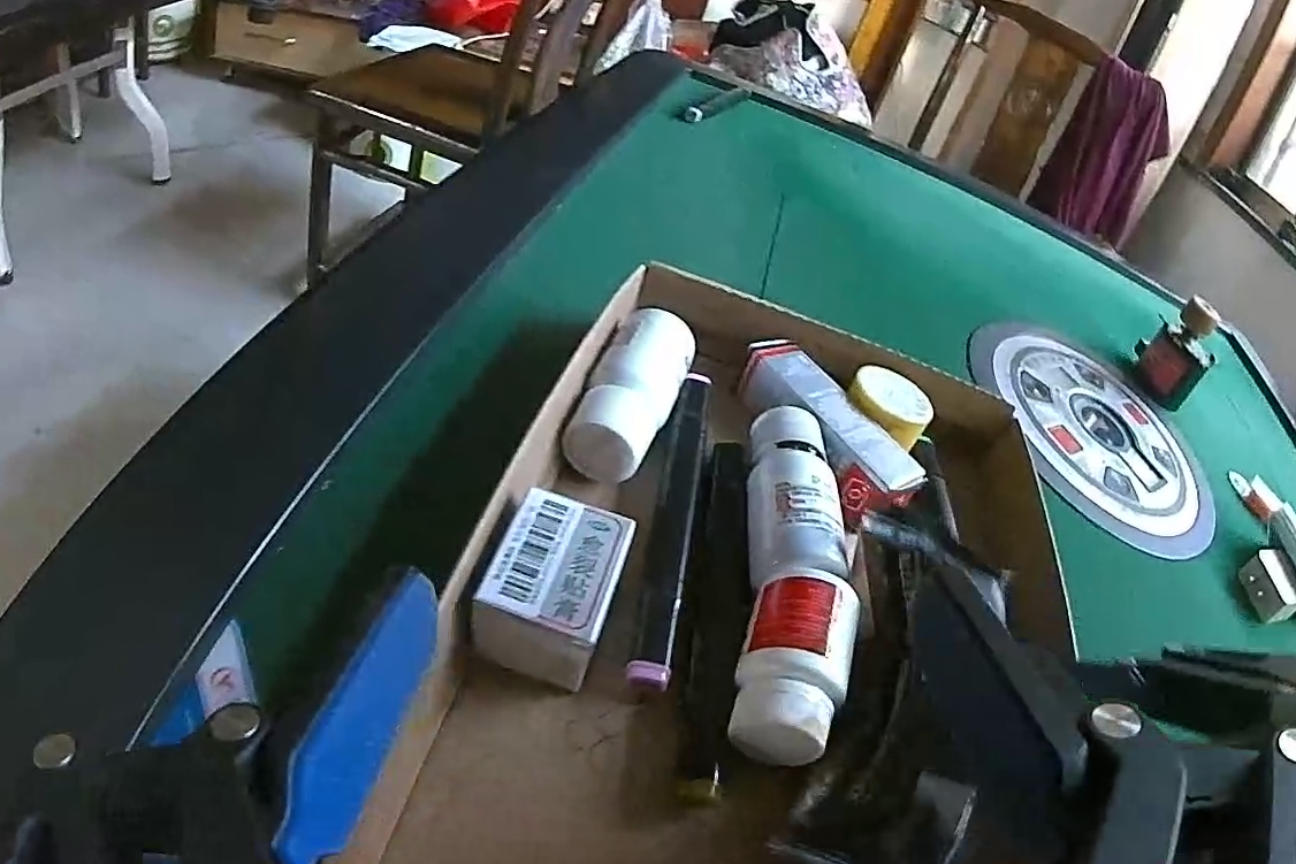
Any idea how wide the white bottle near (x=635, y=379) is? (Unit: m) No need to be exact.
Approximately 0.03 m

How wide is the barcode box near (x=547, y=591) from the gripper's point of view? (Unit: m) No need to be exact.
Approximately 0.03 m

